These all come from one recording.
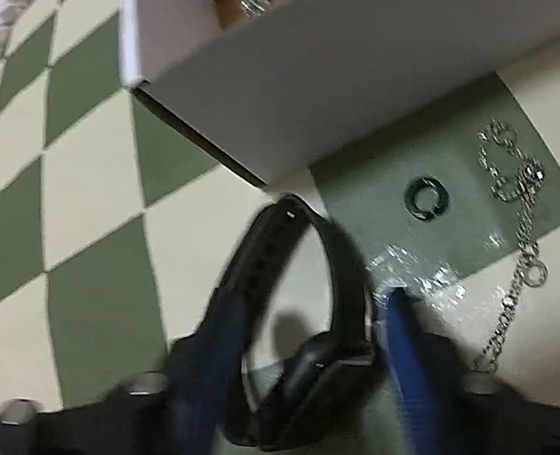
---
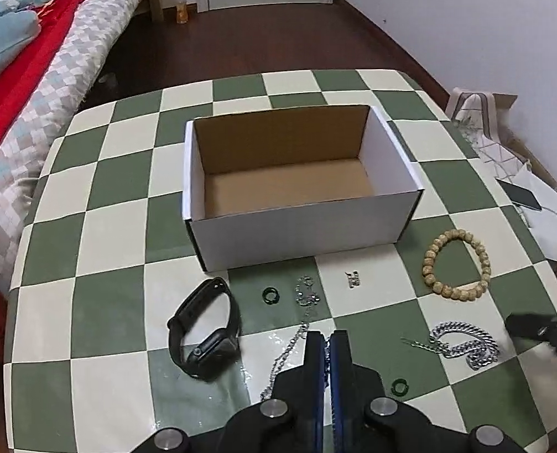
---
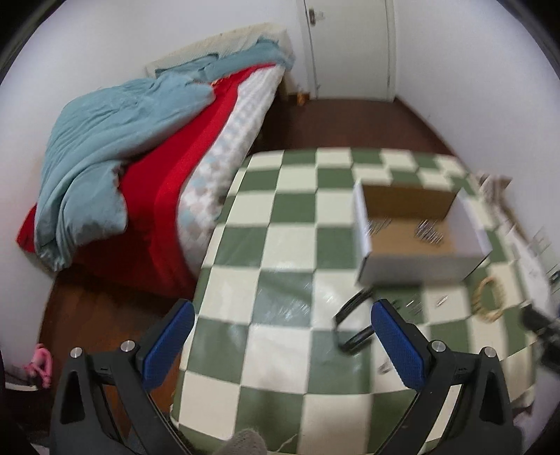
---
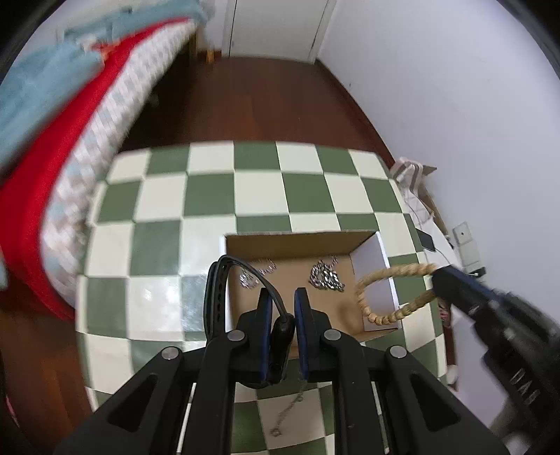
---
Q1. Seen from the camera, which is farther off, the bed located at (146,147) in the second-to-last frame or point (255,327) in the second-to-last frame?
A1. bed located at (146,147) in the second-to-last frame

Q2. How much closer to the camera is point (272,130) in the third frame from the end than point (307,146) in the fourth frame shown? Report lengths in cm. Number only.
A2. 5.7

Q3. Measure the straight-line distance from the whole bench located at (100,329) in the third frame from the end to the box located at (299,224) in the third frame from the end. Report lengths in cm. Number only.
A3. 18.6

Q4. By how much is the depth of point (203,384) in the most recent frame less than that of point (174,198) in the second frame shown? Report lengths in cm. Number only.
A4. 27.5

